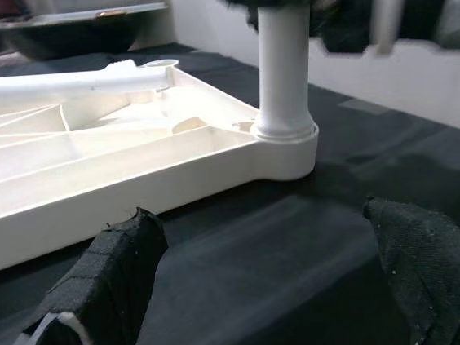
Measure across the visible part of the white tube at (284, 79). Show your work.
Actual size ≈ 9.5 cm
Edges: (284, 7), (284, 140)
Apparent size = 140 − 7 = 133 px
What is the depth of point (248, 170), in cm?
27.5
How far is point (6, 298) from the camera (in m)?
0.186
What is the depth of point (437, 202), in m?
0.252
